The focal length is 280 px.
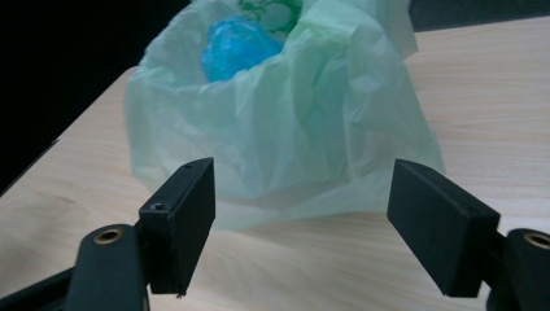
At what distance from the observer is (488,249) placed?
66 mm

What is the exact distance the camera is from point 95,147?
18.95 inches

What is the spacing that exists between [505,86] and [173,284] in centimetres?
33.5

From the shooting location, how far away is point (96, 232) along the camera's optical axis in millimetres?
65

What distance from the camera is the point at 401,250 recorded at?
21.1cm

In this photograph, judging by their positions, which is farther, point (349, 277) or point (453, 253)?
point (349, 277)

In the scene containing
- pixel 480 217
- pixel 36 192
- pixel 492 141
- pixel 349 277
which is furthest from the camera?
pixel 36 192

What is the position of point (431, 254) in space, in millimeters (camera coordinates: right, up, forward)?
(44, -28, 78)

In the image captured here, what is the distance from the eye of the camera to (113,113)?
543 mm

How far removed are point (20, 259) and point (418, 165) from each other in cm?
47.6

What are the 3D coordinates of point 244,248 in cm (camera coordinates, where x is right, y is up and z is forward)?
(-2.8, -8.5, 25.8)

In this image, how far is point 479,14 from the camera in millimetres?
352

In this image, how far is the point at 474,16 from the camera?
0.356m

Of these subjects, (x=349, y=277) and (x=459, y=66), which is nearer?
(x=349, y=277)

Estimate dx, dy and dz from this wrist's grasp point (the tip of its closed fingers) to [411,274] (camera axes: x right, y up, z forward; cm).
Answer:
(8.8, -7.8, 8.6)

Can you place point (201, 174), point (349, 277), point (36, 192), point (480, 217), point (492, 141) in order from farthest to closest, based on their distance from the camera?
1. point (36, 192)
2. point (492, 141)
3. point (349, 277)
4. point (201, 174)
5. point (480, 217)

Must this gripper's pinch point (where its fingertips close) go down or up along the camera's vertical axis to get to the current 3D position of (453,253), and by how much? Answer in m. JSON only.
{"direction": "down", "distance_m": 0.018}

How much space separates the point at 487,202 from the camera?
211mm

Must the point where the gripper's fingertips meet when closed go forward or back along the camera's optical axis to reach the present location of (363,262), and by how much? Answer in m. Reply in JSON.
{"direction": "forward", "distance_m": 0.102}

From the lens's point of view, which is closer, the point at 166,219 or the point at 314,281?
the point at 166,219

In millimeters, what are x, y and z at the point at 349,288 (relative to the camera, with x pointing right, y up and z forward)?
(55, -98, 207)

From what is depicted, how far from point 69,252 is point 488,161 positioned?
0.450 m

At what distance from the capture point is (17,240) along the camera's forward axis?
15.28 inches

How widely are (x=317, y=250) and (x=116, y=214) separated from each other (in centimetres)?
26.1

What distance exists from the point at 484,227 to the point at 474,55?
0.329m

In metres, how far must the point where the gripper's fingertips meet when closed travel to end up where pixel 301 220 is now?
0.153

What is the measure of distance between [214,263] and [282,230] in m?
0.070
